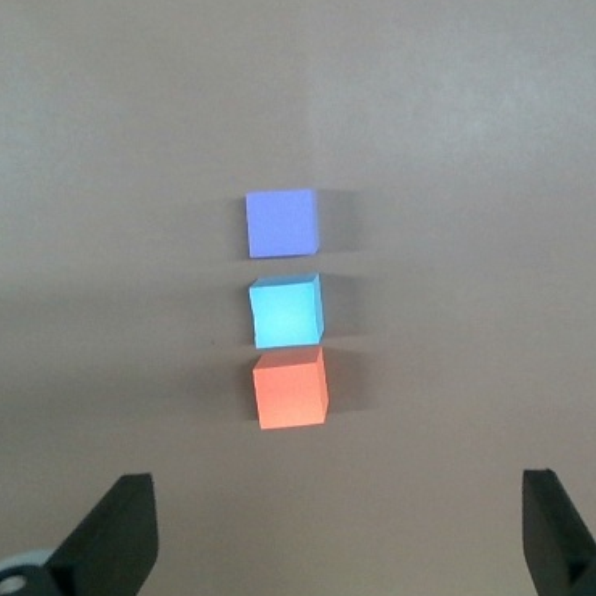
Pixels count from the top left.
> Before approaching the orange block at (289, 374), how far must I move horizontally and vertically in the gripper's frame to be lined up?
Left 0.073 m; down 0.104 m.
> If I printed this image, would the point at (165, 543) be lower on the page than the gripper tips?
Yes.
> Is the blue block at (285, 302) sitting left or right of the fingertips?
Left.
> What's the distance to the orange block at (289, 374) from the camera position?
0.599 m.
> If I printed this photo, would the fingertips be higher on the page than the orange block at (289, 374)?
No.
